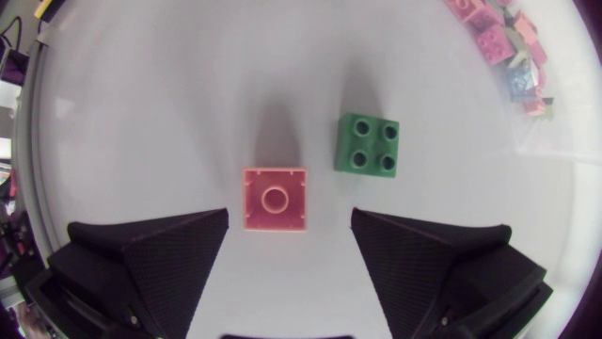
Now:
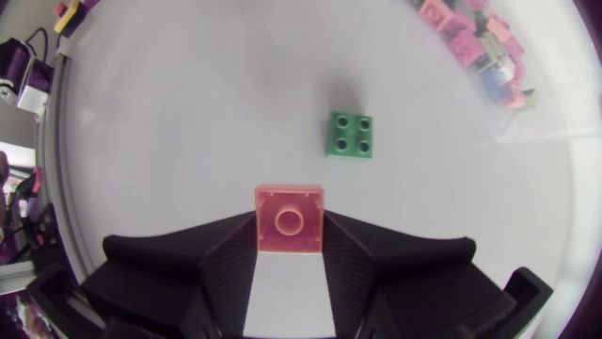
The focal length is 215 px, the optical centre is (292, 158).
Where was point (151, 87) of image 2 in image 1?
[123, 74]
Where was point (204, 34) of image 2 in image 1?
[186, 8]
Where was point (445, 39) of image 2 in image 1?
[472, 32]
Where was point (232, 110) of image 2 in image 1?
[216, 104]
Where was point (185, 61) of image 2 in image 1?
[162, 42]
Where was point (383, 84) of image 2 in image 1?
[407, 78]
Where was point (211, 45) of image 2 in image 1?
[193, 21]
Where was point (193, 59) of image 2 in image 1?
[171, 39]
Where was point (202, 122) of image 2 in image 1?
[179, 120]
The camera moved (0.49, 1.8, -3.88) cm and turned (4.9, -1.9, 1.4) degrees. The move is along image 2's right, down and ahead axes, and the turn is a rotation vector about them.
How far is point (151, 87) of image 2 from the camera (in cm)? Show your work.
Match in image 1: (123, 74)
Lens distortion: too large to triangulate
Depth ≈ 17.8 cm
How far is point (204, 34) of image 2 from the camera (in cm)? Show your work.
Match in image 1: (186, 8)
Lens distortion: too large to triangulate
Depth ≈ 18.3 cm
